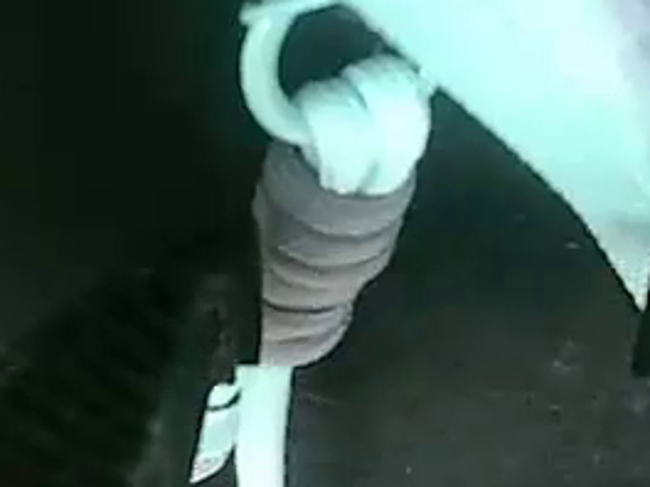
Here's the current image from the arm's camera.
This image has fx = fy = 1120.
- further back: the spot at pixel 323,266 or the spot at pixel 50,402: the spot at pixel 323,266
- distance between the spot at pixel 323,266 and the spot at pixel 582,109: 0.035 m
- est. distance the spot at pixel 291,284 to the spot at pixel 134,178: 0.025 m
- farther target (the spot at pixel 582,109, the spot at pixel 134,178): the spot at pixel 134,178
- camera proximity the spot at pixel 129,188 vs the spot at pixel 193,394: the spot at pixel 193,394
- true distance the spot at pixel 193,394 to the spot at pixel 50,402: 0.016 m
